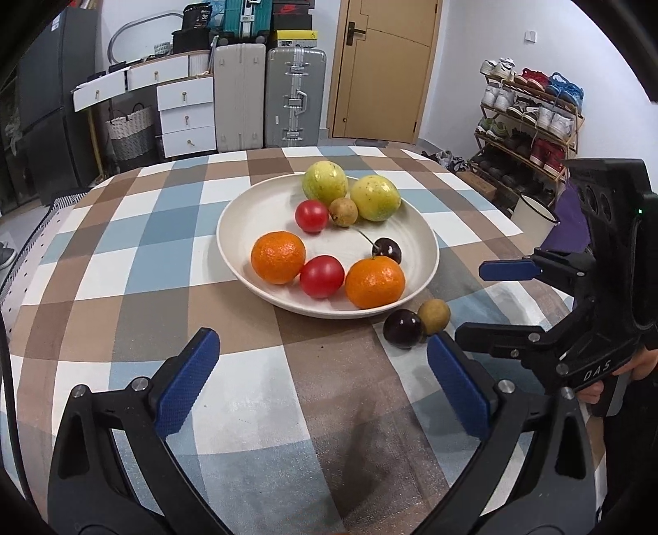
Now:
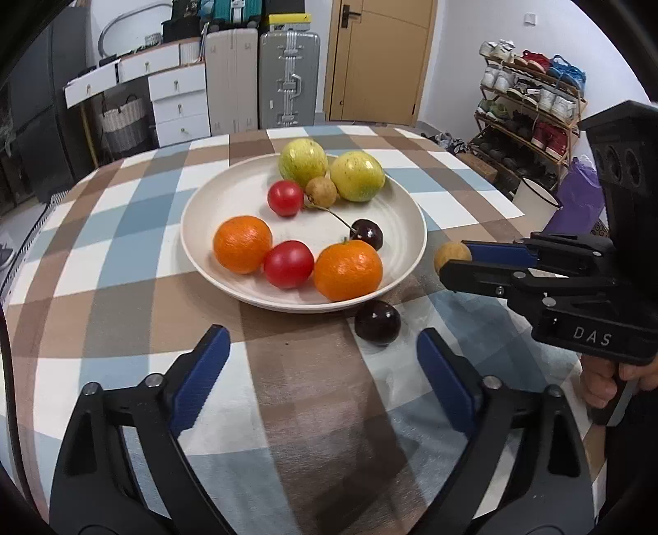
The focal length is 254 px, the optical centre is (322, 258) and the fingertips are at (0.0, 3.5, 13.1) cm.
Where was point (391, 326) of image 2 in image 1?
[416, 331]
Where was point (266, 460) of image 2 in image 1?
[307, 451]
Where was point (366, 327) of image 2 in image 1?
[394, 332]
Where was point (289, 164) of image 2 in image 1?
[314, 184]
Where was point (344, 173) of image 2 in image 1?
[365, 195]
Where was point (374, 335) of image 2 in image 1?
[401, 339]
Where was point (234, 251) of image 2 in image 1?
[274, 263]
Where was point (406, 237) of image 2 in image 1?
[420, 253]
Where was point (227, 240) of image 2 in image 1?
[268, 253]
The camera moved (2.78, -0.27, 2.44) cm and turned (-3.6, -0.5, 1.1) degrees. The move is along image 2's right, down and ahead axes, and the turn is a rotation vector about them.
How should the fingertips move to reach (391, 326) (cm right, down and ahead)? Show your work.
In image 1: (416, 331)
Lens distortion: too large to triangulate
Depth: about 16.0 cm
Right of the camera: about 4.7 cm
Down from the camera: about 4.6 cm
From the fingertips = (right, down, depth) - fingertips = (4.7, 4.6, 16.0) - (0.0, 3.5, 13.1) = (4.7, 1.1, 2.9) cm
Between the fingers? no
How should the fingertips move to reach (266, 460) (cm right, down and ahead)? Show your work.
In image 1: (307, 451)
Lens distortion: too large to triangulate
Depth: about 11.3 cm
Right of the camera: about -3.3 cm
Down from the camera: about 12.1 cm
From the fingertips = (right, down, depth) - fingertips = (-3.3, 12.1, 11.3) - (0.0, 3.5, 13.1) = (-3.3, 8.6, -1.8) cm
Between the fingers? no
